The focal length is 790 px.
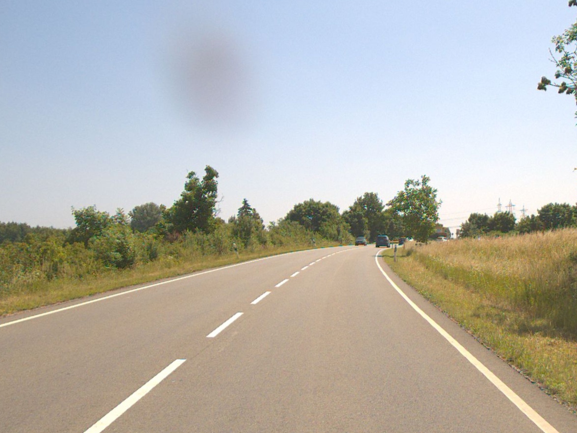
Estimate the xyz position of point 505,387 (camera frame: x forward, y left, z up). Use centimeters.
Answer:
(782, -219, -165)

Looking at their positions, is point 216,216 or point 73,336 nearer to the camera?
point 73,336

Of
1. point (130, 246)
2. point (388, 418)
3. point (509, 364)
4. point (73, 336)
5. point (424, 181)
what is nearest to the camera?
point (388, 418)

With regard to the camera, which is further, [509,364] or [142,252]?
[142,252]

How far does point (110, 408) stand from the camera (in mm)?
6998

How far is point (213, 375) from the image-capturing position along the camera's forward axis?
8.47 meters

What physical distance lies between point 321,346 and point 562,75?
1236 cm

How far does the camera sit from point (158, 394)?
24.9 feet

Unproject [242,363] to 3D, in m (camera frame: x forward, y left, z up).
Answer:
(9.44, 0.54, -1.66)

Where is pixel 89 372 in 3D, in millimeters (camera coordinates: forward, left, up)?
(8775, 2154, -1618)

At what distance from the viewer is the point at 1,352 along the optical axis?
10.1 m

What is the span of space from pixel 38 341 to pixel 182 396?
14.7 ft

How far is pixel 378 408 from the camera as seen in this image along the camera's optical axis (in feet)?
22.7

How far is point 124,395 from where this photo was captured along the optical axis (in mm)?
7513

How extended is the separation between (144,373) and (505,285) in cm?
1528

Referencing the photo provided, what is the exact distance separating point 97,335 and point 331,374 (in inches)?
180

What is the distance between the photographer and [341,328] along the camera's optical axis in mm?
12853

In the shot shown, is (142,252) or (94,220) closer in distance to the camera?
(142,252)

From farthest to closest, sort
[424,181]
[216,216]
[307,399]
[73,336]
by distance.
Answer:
[424,181] → [216,216] → [73,336] → [307,399]

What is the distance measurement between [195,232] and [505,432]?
165 ft

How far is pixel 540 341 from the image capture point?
11587mm

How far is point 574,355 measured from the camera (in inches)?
402

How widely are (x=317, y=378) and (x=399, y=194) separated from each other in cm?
5562
